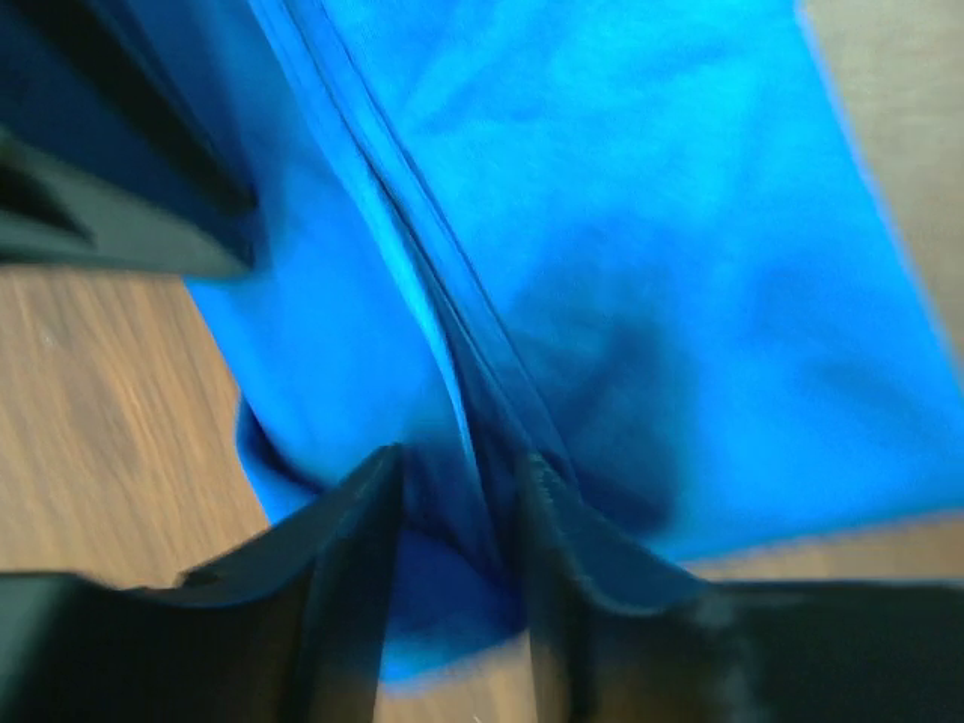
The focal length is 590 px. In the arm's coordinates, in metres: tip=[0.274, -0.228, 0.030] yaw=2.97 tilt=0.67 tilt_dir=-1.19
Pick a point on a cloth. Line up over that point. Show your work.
Cloth: at (583, 234)
Where the gripper would land: (459, 463)
Offset right in the picture: about 0.027 m
Offset up in the picture: about 0.056 m
Picture right, in the arm's axes = (cos(yaw), sin(yaw)) = (cos(2.97), sin(2.97)) = (-0.985, 0.171)
Picture up, in the arm's axes = (-sin(yaw), cos(yaw)) = (-0.171, -0.985)
Move = offset right * picture right + offset up * picture up = 0.027 * (-0.985, 0.171) + 0.056 * (-0.171, -0.985) = (-0.036, -0.051) m
Goal = tip + move = (0.274, -0.228) + (-0.036, -0.051) = (0.238, -0.279) m
Length of the move = sqrt((-0.036)^2 + (-0.051)^2) = 0.062 m
Already lined up (within 0.02 m)? 0.062 >= 0.02, so no
